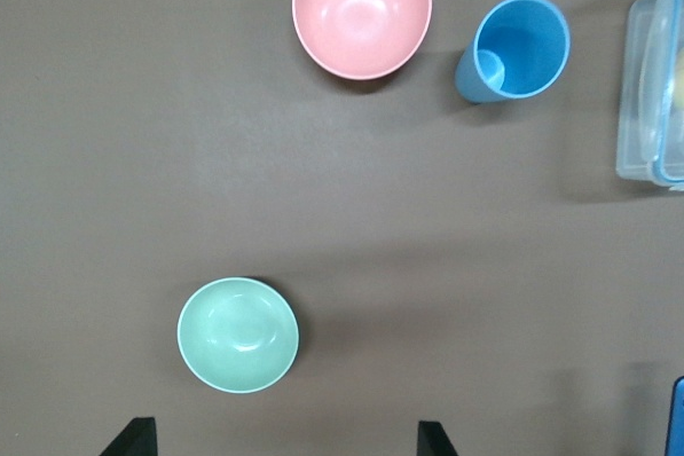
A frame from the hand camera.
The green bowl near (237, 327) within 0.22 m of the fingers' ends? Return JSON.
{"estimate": false}
